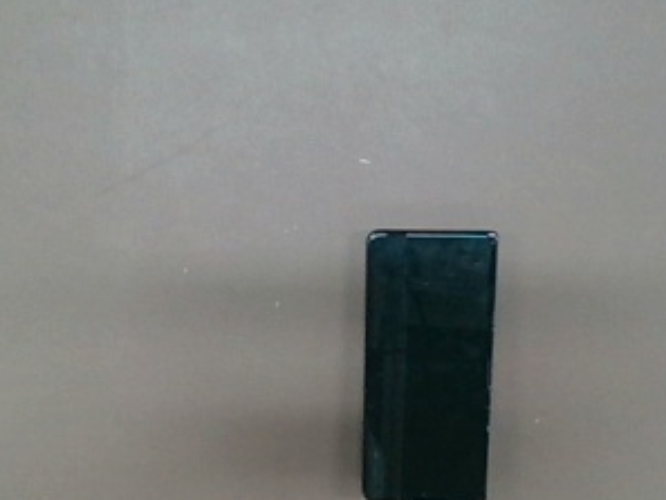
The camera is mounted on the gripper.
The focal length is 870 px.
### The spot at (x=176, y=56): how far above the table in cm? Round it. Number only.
0

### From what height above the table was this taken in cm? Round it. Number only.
49

